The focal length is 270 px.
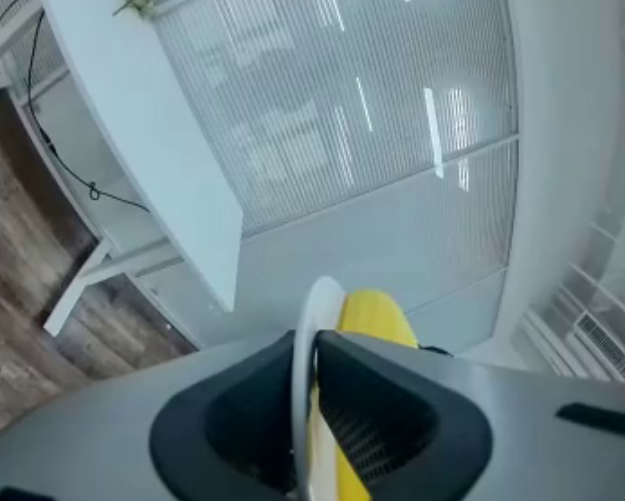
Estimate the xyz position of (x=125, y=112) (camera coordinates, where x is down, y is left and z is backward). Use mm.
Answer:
(-313, 451, -516)

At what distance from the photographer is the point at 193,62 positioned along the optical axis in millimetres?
872

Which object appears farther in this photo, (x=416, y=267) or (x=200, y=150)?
(x=416, y=267)

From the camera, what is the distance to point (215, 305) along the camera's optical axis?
167.3 cm

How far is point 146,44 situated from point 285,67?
0.54 metres

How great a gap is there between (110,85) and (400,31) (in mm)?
1125

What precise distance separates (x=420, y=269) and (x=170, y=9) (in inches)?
77.25

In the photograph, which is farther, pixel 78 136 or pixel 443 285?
pixel 443 285

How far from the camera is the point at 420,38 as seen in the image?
3.076ft

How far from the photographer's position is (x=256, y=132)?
109.7 centimetres

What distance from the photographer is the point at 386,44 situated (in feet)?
3.08

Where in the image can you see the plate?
[321,305]

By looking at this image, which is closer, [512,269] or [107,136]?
[107,136]

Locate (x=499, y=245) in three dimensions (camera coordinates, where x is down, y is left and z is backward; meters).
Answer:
(0.006, -1.416, -1.834)

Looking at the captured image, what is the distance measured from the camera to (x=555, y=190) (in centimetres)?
161.9

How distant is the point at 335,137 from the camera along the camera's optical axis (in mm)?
1166

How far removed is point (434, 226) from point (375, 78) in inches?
37.31

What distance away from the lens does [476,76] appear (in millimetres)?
1071
